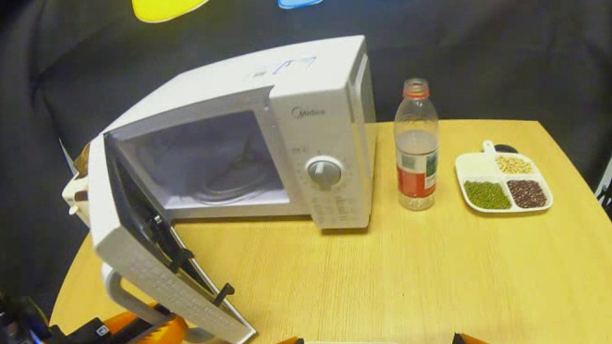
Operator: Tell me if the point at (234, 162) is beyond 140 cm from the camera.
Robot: no
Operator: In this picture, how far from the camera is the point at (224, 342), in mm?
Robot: about 321 mm
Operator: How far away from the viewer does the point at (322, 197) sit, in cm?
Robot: about 38.5 cm
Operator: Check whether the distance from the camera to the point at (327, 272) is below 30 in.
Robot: yes
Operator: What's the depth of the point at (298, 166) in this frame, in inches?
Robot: about 14.1 in
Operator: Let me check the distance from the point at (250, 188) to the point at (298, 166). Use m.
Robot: about 0.166 m
